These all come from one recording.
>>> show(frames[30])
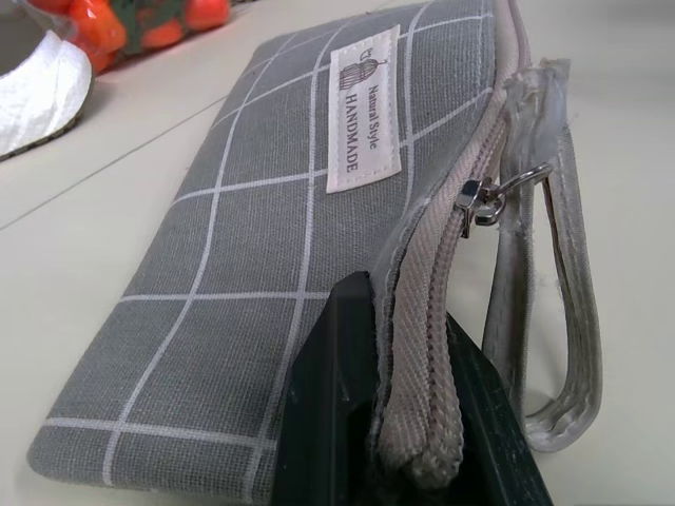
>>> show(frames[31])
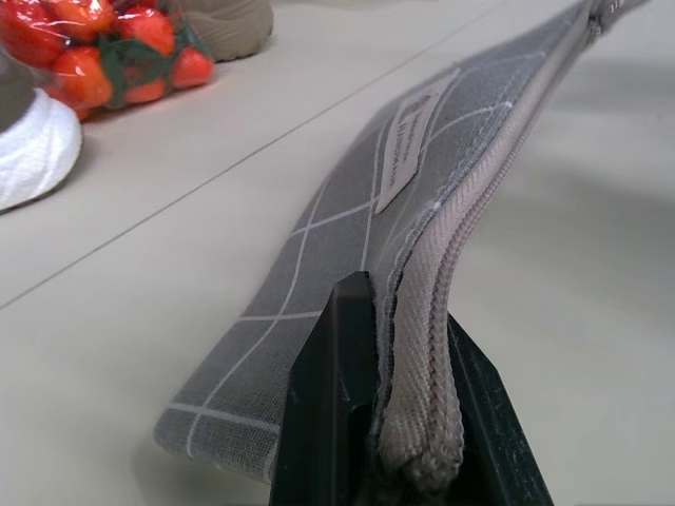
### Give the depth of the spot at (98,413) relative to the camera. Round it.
It's about 0.14 m away.

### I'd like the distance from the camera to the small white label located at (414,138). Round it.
Roughly 0.13 m from the viewpoint.

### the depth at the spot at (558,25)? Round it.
Roughly 0.13 m.

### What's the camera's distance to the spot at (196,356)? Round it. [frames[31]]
Estimated at 0.15 m.

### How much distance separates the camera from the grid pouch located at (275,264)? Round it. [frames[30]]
Estimated at 0.12 m.

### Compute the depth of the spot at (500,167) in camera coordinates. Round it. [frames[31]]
It's about 0.09 m away.

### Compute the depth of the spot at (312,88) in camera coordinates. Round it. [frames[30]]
0.15 m.

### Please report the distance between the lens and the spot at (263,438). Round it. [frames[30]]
About 0.08 m.

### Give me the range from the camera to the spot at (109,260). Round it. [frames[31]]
Estimated at 0.20 m.

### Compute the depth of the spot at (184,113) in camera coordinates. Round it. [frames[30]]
Estimated at 0.24 m.

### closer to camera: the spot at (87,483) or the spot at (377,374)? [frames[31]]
The spot at (377,374) is closer.

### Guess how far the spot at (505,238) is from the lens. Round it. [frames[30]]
About 0.09 m.

